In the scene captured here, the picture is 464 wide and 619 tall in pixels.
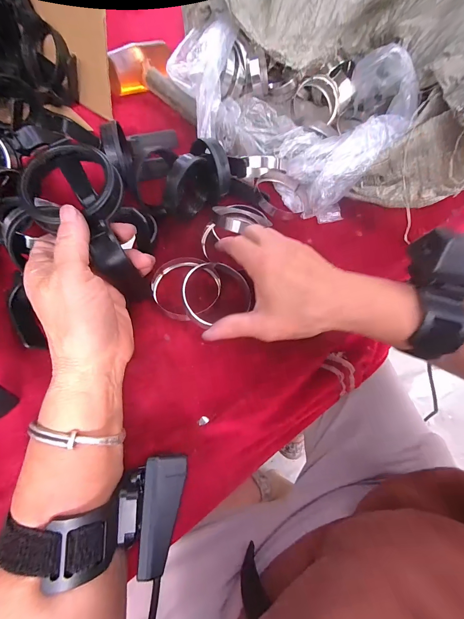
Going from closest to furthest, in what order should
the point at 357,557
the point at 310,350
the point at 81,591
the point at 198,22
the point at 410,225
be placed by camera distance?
1. the point at 81,591
2. the point at 357,557
3. the point at 310,350
4. the point at 410,225
5. the point at 198,22

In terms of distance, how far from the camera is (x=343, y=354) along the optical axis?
33.8 cm

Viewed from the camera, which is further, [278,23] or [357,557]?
[278,23]

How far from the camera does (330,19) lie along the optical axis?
364 mm

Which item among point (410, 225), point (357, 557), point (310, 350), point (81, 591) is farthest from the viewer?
point (410, 225)

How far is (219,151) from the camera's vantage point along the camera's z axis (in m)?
0.31

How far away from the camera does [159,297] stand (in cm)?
30.2

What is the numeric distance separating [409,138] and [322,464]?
398mm

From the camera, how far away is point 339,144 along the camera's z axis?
0.34m

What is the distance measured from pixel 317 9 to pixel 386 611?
23.44 inches

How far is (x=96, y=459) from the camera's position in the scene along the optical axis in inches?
6.77

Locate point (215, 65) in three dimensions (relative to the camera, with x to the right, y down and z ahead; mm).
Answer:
(-21, -315, 362)

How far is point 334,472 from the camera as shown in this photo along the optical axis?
0.34 metres

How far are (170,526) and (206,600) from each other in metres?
0.20

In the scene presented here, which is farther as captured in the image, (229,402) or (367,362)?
(367,362)

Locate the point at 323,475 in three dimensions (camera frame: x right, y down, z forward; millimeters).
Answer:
(112, 204, 344)

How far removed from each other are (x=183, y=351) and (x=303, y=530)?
226mm

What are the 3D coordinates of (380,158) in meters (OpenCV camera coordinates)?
(0.175, -0.178, 0.330)

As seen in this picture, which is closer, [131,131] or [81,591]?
[81,591]

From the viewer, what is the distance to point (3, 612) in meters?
0.14

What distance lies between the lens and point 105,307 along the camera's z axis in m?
0.18

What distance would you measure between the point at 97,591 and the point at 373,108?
0.62 m
